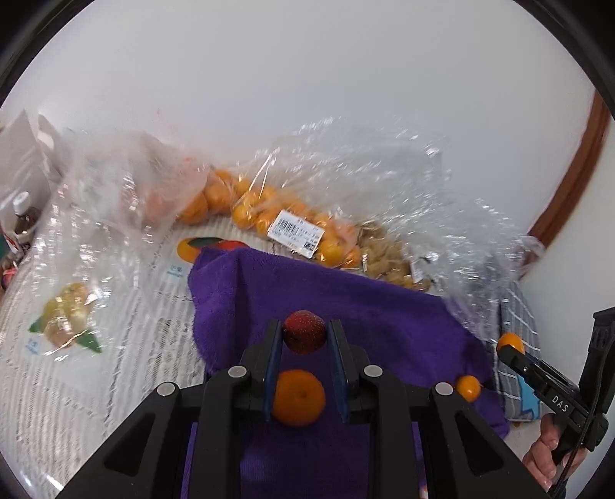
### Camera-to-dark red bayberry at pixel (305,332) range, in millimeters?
116 millimetres

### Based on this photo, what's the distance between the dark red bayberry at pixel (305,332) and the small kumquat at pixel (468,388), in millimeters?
233 millimetres

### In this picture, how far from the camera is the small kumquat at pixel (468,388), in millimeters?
198 millimetres

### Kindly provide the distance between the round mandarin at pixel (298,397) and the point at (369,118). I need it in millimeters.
345 millimetres

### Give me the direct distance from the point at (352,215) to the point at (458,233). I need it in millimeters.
158 millimetres

